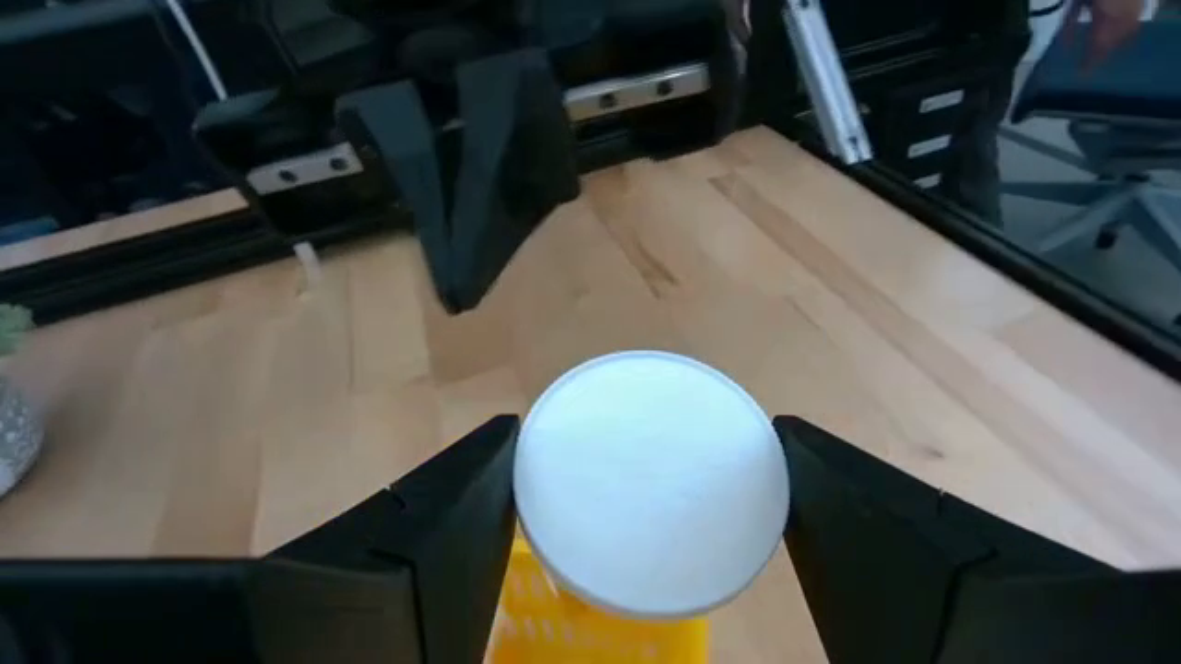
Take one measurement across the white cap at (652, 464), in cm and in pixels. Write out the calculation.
Real size ≈ 4.0 cm
Opposite edges: (640, 614), (662, 353)
Size in the image = √((662 - 640)² + (614 - 353)²) = 262 px
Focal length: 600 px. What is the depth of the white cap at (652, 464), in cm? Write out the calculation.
Depth = focal length · real size / size in the image = 600 · 4.0 / 262 = 9.2 cm
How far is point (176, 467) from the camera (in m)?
0.309
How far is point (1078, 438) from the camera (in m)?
0.252
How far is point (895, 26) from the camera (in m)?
0.601
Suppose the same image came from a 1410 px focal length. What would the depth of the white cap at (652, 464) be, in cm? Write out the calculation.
Depth = focal length · real size / size in the image = 1410 · 4.0 / 262 = 21.5 cm
